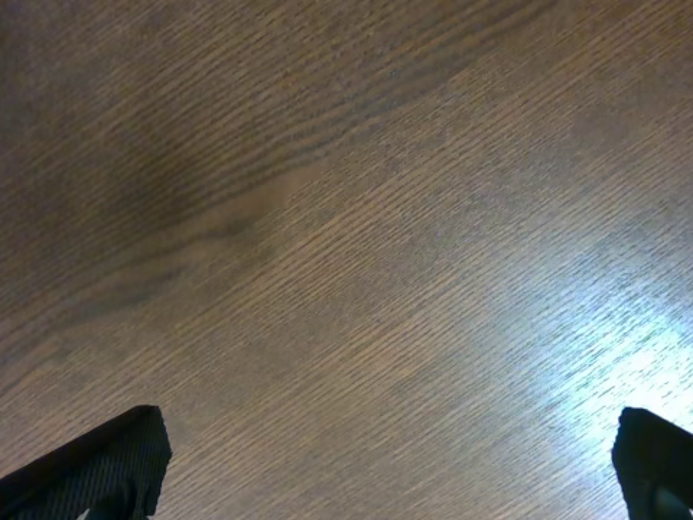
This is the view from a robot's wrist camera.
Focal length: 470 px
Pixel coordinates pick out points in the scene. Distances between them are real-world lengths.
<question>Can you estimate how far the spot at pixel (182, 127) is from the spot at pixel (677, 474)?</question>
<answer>20.5 cm.</answer>
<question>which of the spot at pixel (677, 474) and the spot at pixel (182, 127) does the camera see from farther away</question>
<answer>The spot at pixel (182, 127).</answer>
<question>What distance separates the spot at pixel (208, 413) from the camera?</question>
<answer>21.6 cm.</answer>
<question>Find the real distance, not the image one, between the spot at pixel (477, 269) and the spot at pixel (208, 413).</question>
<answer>13.7 cm.</answer>
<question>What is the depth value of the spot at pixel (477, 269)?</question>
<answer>20.8 cm.</answer>
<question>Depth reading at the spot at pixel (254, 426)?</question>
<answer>21.6 cm.</answer>
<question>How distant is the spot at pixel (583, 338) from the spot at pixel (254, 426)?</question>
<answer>15.7 cm.</answer>
